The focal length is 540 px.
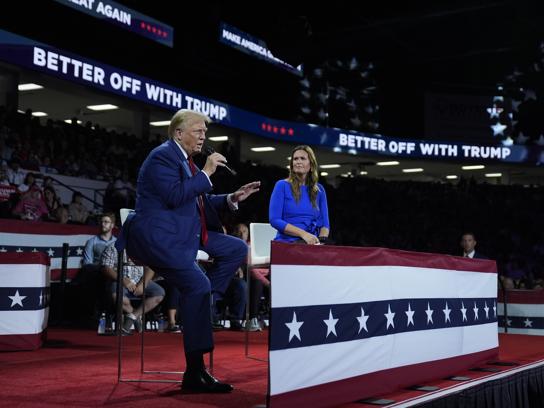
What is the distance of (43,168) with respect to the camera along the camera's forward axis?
33.9 ft

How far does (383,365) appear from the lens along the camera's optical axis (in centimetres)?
268

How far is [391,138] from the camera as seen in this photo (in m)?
20.8

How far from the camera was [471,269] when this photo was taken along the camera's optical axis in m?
3.79

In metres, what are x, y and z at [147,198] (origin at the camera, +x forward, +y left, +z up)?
(2.70, 0.62, 0.03)

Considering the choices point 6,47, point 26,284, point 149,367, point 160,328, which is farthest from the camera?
point 6,47

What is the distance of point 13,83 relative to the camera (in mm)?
11591

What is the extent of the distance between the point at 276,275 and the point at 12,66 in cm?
1043

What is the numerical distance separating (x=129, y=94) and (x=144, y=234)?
10824 millimetres

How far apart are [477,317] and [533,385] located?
566 millimetres

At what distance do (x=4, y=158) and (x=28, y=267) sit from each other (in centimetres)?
568

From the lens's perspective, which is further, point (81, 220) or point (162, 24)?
point (162, 24)

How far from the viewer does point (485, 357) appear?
3.76 m

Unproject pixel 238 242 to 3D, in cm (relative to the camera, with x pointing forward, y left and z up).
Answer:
(293, 18, -20)

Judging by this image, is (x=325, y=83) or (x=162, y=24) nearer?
(x=162, y=24)

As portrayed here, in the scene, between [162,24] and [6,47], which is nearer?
[6,47]

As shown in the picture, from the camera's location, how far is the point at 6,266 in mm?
4069

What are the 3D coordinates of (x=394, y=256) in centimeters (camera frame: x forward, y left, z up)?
(289, -65, -28)

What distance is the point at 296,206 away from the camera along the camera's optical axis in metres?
3.76

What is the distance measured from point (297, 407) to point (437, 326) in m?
1.39

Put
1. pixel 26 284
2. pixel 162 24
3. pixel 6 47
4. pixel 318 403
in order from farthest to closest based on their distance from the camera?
1. pixel 162 24
2. pixel 6 47
3. pixel 26 284
4. pixel 318 403

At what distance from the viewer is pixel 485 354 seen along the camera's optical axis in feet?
12.3

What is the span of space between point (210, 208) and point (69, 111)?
14.8 metres
